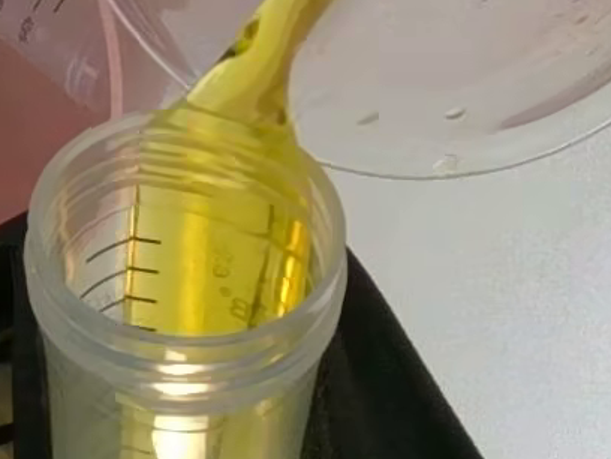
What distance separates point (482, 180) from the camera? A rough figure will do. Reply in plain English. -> It's roughly 26 cm from the lens.
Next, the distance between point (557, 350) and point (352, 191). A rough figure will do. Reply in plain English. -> Just about 7 cm.
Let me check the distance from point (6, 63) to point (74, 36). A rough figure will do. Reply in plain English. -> Roughly 7 cm in a straight line.
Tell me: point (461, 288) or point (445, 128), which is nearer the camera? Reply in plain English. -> Closer: point (445, 128)
